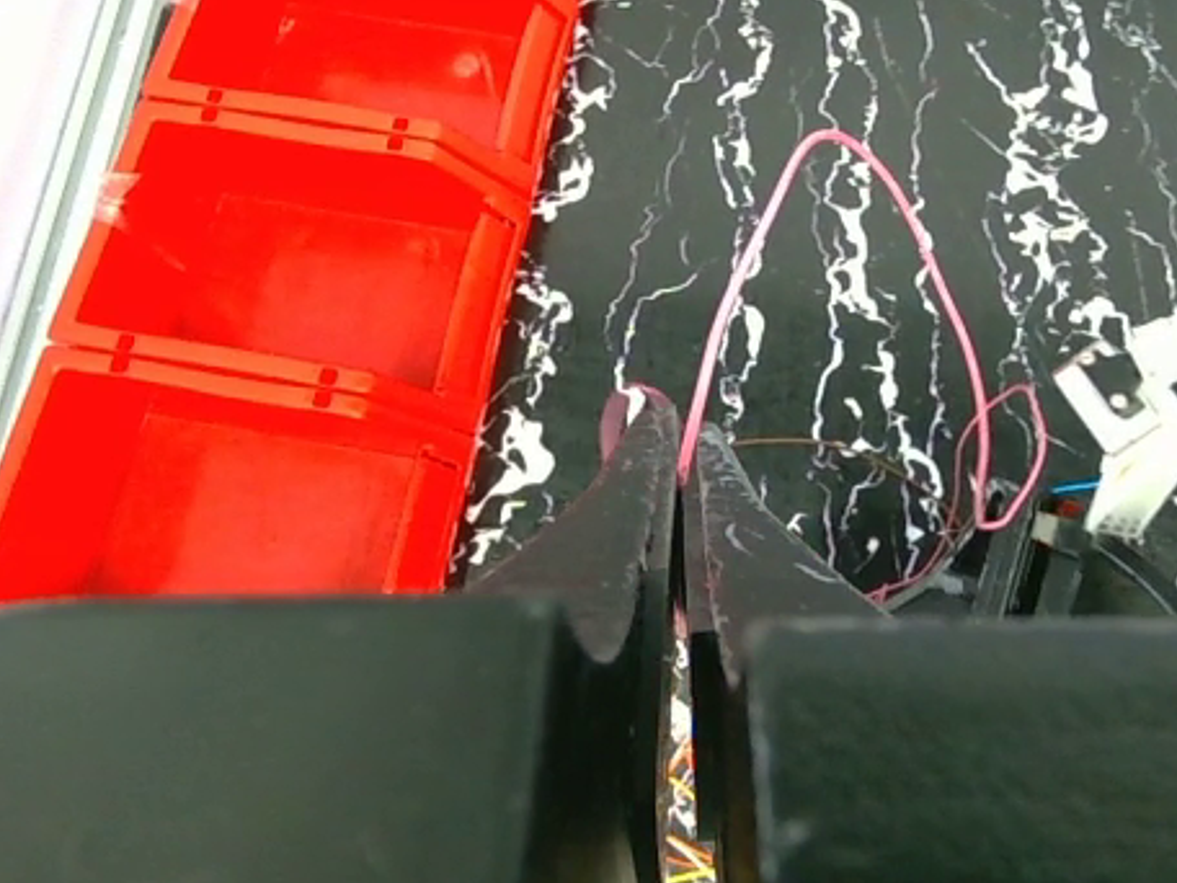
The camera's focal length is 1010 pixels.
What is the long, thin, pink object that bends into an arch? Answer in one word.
Wire
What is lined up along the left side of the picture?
Red plastic bins
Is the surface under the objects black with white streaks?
Yes, the surface is black with white streaks.
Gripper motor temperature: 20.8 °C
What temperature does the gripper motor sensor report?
20.8 °C
